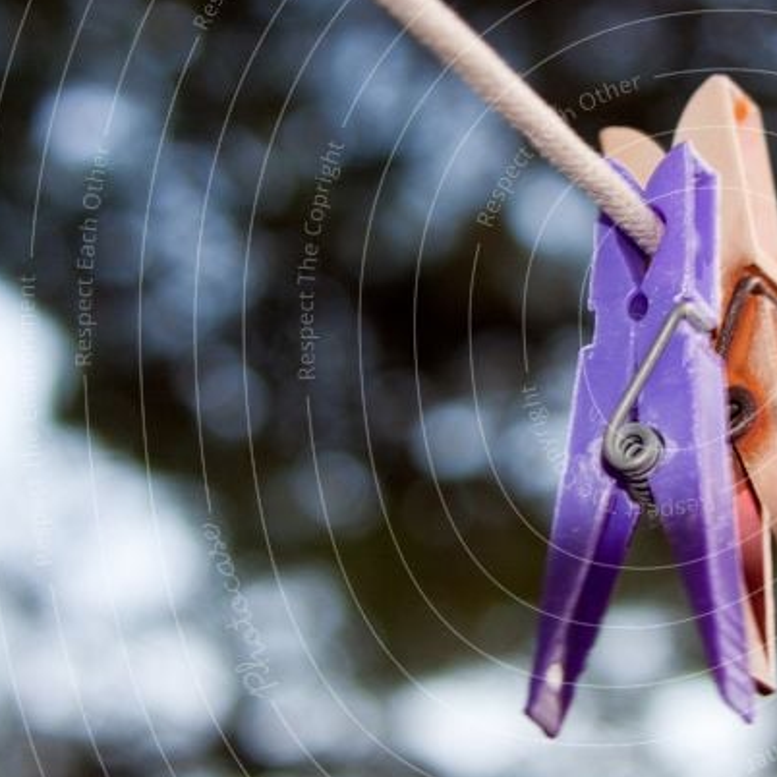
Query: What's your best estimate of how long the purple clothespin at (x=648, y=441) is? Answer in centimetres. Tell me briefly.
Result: Best guess, 7.4cm.
